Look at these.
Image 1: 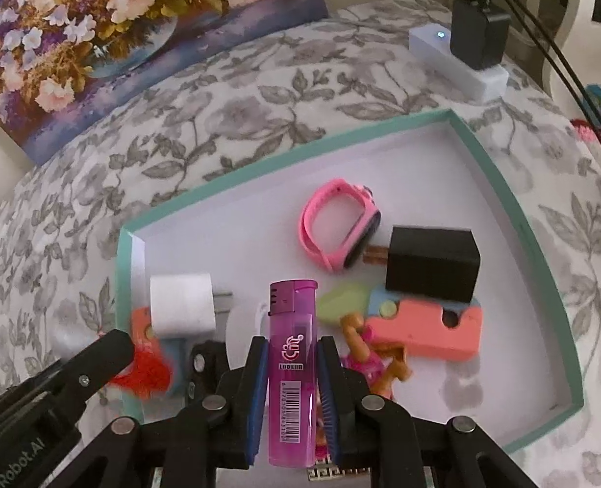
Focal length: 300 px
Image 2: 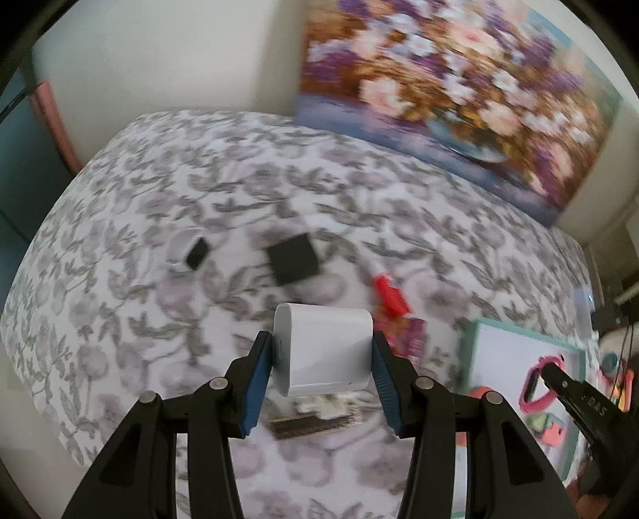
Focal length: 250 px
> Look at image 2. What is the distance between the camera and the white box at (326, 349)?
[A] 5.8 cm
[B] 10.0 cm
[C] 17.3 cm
B
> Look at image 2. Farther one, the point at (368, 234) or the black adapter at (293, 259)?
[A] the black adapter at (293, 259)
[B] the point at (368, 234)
B
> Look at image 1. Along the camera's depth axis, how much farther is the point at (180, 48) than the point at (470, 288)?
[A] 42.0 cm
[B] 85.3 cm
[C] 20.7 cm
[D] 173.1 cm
C
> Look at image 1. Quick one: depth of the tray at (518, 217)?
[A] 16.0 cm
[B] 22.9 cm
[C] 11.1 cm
A
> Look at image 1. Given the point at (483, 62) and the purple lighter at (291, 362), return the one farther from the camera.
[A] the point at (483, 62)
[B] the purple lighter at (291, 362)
A
